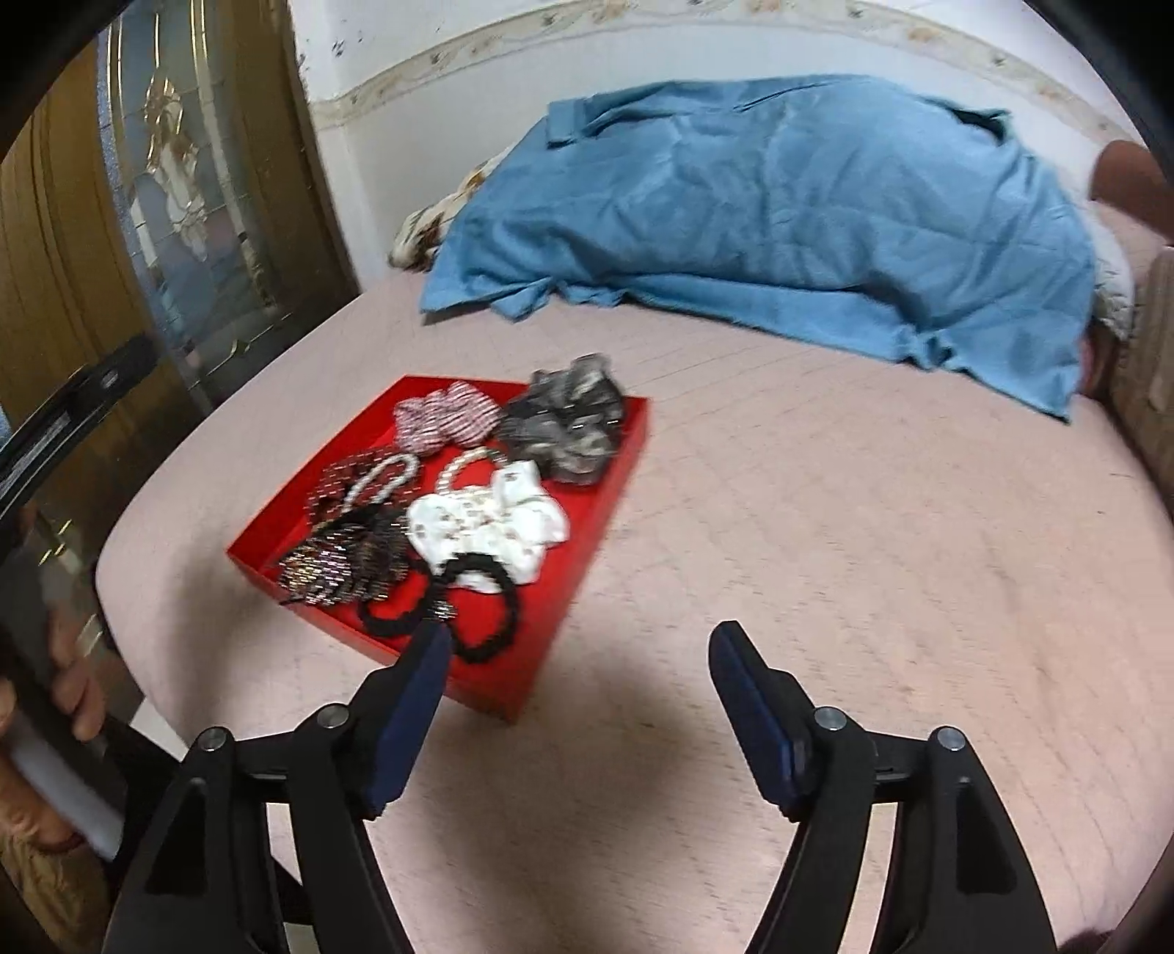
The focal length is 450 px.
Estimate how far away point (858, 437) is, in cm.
32.0
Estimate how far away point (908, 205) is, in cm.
32.7
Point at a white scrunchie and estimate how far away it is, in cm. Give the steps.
Pixel: (507, 529)
Endpoints: (422, 559), (562, 508)
Apparent span = sqrt((562 - 422)^2 + (559 - 508)^2) = 149 px
True span ≈ 8.6 cm
Depth = focal length * true span / apparent span = 450 * 8.6 / 149 = 26.0 cm
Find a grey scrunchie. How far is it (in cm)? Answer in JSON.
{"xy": [573, 425], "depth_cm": 29.3}
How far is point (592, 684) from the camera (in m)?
0.210
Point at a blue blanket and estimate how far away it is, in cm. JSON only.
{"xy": [771, 213], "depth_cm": 41.6}
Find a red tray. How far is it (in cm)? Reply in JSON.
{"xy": [587, 529], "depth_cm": 24.4}
